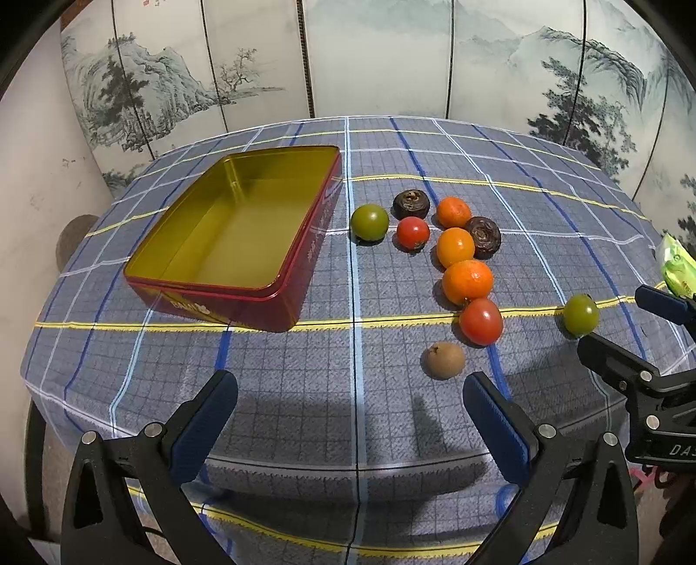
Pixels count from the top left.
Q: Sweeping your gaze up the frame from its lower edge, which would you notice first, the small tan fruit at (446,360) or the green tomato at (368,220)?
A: the small tan fruit
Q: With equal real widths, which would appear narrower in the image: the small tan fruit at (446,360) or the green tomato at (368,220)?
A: the green tomato
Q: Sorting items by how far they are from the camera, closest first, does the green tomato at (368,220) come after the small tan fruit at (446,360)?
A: yes
